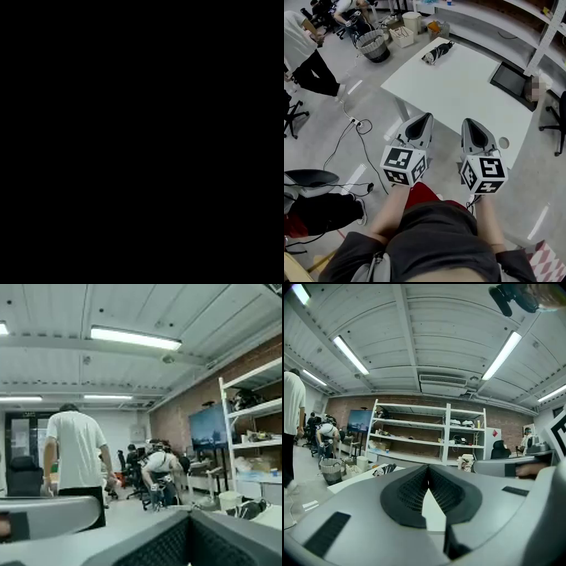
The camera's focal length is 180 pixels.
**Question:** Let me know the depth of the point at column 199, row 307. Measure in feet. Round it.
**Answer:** 7 feet from the camera.

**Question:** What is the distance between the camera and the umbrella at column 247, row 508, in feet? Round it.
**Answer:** 2 feet from the camera.

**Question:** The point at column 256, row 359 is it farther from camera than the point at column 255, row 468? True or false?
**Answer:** true

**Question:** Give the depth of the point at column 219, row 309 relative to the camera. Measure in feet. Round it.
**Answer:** 7 feet.

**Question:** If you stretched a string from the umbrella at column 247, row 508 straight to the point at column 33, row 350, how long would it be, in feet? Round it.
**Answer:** About 11 feet, straight-line.

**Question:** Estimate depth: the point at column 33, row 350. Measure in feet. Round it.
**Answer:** 9 feet.

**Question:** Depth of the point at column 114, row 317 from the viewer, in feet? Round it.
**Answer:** That's 8 feet.

